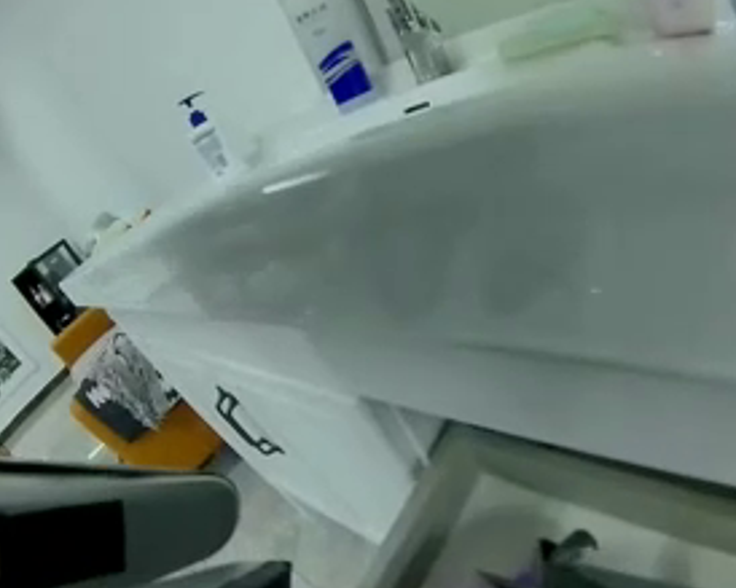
Q1. In this picture, how far from the camera is the spot at pixel (x=184, y=460)? In cm, please. No need to be exact. Spell it out.
A1. One hundred seven centimetres

Q2. In this picture, how far from the camera is the spot at pixel (x=81, y=328)? In cm, please. No need to be exact. Spell it out.
A2. Two hundred eleven centimetres

Q3. In this picture, how far from the camera is the spot at pixel (x=245, y=46)? In cm, please. No need to be exact. Spell it out.
A3. Seventy-five centimetres

